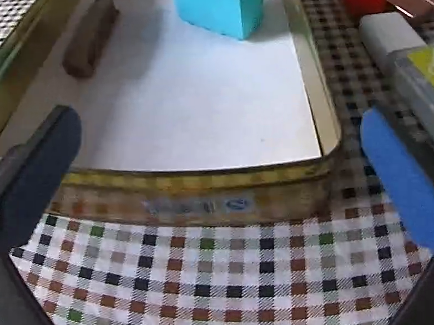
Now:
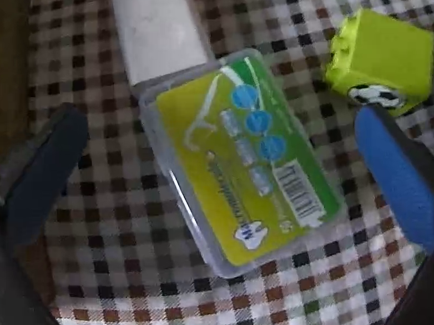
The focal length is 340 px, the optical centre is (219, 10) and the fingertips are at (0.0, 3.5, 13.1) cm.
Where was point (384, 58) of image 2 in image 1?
out of view
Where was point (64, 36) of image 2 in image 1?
[322, 45]
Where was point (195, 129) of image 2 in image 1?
[432, 67]
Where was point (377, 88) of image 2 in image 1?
out of view
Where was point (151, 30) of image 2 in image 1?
[391, 31]
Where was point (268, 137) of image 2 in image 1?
out of view
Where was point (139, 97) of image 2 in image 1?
[391, 62]
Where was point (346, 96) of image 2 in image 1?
out of view
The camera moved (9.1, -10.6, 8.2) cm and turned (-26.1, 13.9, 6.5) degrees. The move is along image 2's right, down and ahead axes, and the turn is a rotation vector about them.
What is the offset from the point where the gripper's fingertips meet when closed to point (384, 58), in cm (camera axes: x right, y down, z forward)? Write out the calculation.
Same point in image 1: out of view, so can't triangulate
Depth ≈ 12.2 cm
Right of the camera ≈ 6.5 cm
Down from the camera ≈ 1.9 cm
From the fingertips = (right, down, depth) − fingertips = (6.5, 1.9, 12.2) − (0.0, 3.5, 13.1) = (6.5, -1.6, -0.9) cm
Would the fingertips close on that exact spot? no
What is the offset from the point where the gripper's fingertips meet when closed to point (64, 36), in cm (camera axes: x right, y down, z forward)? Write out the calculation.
Same point in image 1: (322, 45)
Lens distortion: too large to triangulate
Depth ≈ 16.0 cm
Right of the camera ≈ -7.9 cm
Down from the camera ≈ 1.3 cm
From the fingertips = (right, down, depth) − fingertips = (-7.9, 1.3, 16.0) − (0.0, 3.5, 13.1) = (-7.9, -2.2, 2.9) cm
Would the fingertips close on that exact spot? no
